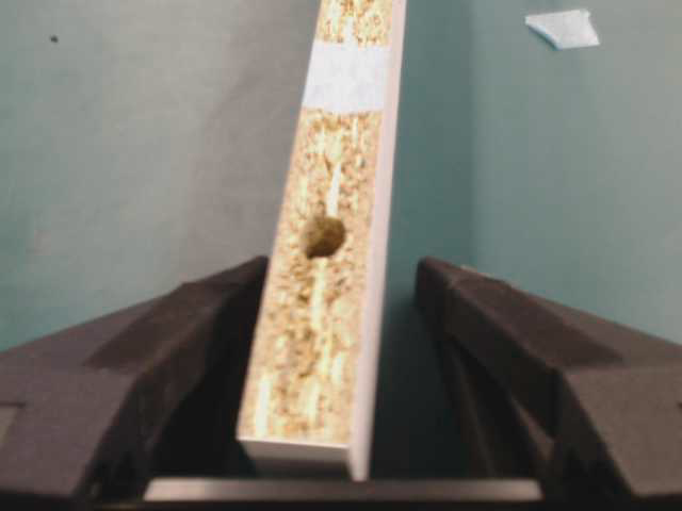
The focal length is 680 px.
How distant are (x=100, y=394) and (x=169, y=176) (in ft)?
0.34

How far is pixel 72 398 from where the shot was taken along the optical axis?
0.07 metres

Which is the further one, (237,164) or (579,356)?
(237,164)

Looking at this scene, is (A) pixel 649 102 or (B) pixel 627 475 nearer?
(B) pixel 627 475

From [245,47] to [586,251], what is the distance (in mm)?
110

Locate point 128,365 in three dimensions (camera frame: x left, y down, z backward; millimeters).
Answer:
(24, 13, -81)

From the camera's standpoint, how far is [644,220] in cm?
15.5

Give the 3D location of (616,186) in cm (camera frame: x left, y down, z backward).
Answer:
(-6.8, -1.6, -16.1)

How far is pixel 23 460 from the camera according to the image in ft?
0.22

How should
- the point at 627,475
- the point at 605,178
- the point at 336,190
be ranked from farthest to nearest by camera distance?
the point at 605,178, the point at 336,190, the point at 627,475

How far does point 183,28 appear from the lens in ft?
0.66

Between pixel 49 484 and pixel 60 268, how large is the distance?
0.340 ft

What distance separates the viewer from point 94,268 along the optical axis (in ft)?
0.52

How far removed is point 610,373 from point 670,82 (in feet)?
0.42

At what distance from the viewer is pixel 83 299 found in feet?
0.53

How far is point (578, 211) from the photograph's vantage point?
0.16 metres

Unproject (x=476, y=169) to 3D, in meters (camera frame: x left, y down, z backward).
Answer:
(-0.036, -0.020, -0.166)

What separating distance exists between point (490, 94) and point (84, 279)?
4.42 inches

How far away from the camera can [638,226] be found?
154 millimetres

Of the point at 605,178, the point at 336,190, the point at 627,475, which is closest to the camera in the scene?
the point at 627,475

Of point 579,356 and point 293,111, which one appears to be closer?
point 579,356

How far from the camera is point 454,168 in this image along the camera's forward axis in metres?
0.17

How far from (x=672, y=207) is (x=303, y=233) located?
0.10 metres
